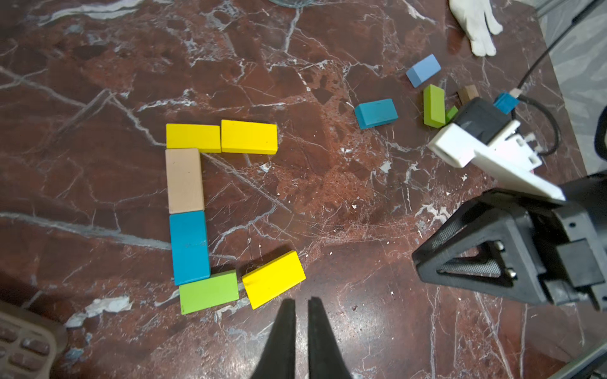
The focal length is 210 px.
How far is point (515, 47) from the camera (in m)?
0.483
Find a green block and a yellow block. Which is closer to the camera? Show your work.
Green block: pixel (209, 292), depth ≈ 19.9 cm
Yellow block: pixel (279, 275), depth ≈ 22.0 cm
Depths: 19.9 < 22.0
Answer: green block
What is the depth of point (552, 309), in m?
0.368
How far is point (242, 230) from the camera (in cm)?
23.0
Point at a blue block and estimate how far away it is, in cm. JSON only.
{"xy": [188, 224], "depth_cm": 20.1}
